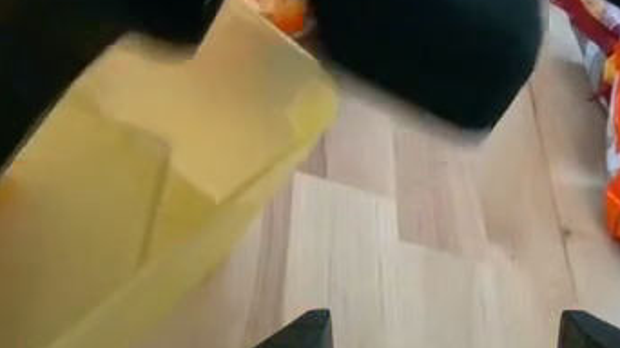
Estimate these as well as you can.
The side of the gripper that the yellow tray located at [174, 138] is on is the left.
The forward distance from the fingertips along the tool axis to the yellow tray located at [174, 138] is 4.1 inches.
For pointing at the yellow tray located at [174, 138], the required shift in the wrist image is up.
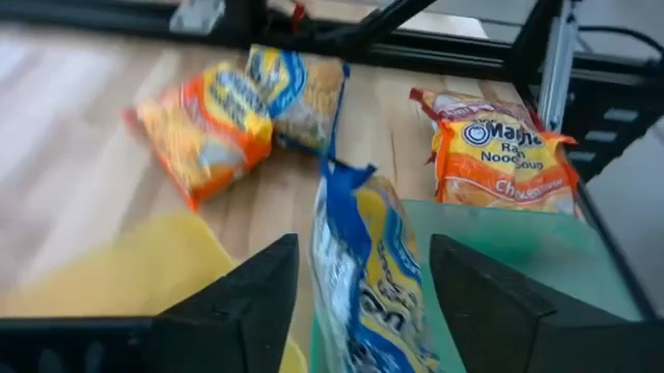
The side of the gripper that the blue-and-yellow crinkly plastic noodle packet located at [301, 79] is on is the left.
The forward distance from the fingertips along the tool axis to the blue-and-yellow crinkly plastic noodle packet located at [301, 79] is 9.9 inches.
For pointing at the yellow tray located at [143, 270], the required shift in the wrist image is down.
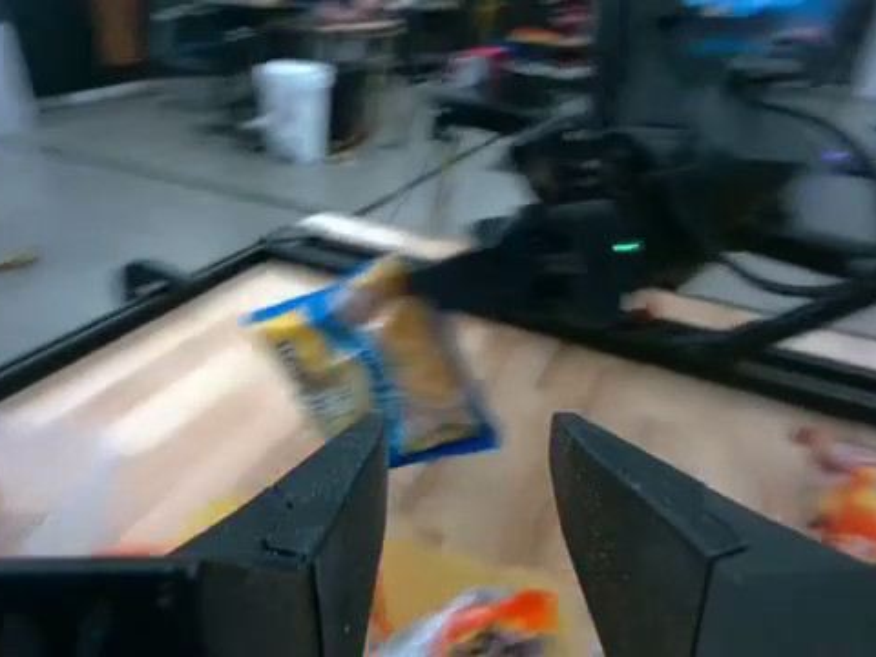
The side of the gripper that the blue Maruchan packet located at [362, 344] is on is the left.
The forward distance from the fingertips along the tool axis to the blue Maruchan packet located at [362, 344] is 8.6 inches.
